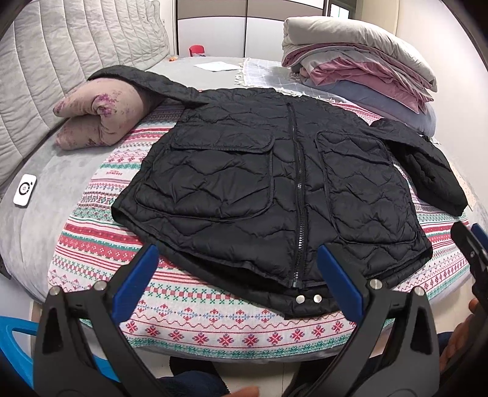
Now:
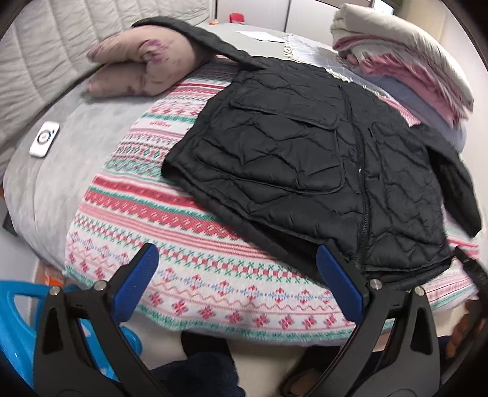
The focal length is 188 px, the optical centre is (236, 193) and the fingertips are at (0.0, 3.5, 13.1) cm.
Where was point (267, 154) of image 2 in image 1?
[195, 190]
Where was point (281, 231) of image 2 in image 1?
[203, 258]
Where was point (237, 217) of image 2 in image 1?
[169, 250]
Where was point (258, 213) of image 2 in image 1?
[185, 244]
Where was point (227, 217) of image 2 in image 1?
[162, 250]
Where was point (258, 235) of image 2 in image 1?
[187, 263]
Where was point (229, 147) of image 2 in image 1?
[164, 188]
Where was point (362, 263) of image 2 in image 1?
[302, 279]
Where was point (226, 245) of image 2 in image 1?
[164, 274]
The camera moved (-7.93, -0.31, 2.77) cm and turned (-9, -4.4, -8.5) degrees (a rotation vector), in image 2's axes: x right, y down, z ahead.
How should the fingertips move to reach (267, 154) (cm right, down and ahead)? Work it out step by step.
Match in image 1: (195, 190)
Lens distortion: small
With the camera's turn undone = (195, 190) rotated by (9, 4.4, 8.5) degrees = (212, 155)
Shift in x = 212 - 267 = -55 px
Pixels from centre = 212 - 236 = -24 px
Depth = (focal length * move right - pixels from centre * move ahead) / shift = (188 * (-7.93) - (-24) * 2.77) / (-55) = (-1490.84 - (-66.48)) / (-55) = -1424.36 / (-55) = 25.9 cm
Right of the camera: about 4.3 cm
Down from the camera: about -5.5 cm
From the fingertips = (right, down, depth) - fingertips = (4.3, -5.5, 25.9) - (0.0, 3.5, 13.1) = (4.3, -9.0, 12.8) cm
Is that point where the fingertips would close? no
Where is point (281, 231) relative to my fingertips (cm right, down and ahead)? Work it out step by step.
Match in image 1: (203, 258)
Lens distortion: small
With the camera's turn undone = (203, 258) rotated by (9, 4.4, 8.5) degrees = (212, 222)
Shift in x = 212 - 281 = -69 px
Pixels from centre = 212 - 236 = -24 px
Depth = (focal length * move right - pixels from centre * move ahead) / shift = (188 * (-7.93) - (-24) * 2.77) / (-69) = (-1490.84 - (-66.48)) / (-69) = -1424.36 / (-69) = 20.6 cm
Right of the camera: about 5.2 cm
Down from the camera: about 4.3 cm
From the fingertips = (right, down, depth) - fingertips = (5.2, 4.3, 20.6) - (0.0, 3.5, 13.1) = (5.2, 0.8, 7.5) cm
Is that point where the fingertips would close? no
